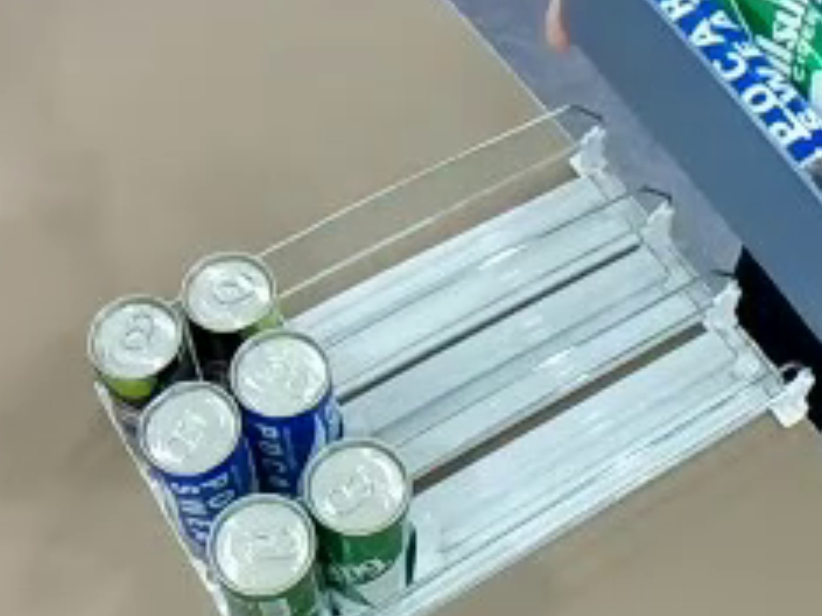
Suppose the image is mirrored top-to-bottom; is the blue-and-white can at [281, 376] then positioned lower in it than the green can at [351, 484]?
Yes.
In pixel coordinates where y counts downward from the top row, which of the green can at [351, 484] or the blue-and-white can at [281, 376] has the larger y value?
The green can.
